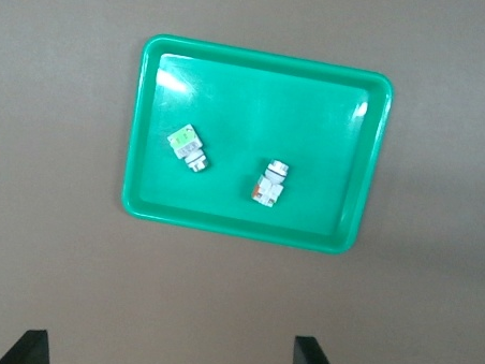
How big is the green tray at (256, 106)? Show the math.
Real span ≈ 33.4 cm
Edges: (133, 123), (373, 166)
Span in pixels = sqrt((373 - 133)^2 + (166 - 123)^2) = 244 px
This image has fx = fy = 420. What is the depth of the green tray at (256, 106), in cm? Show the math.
Depth = focal length * real span / span in pixels = 420 * 33.4 / 244 = 57.5 cm
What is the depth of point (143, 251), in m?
0.635
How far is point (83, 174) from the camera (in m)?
0.613
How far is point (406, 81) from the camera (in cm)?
56.4
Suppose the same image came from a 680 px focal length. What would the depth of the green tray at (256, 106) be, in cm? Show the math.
Depth = focal length * real span / span in pixels = 680 * 33.4 / 244 = 93.1 cm
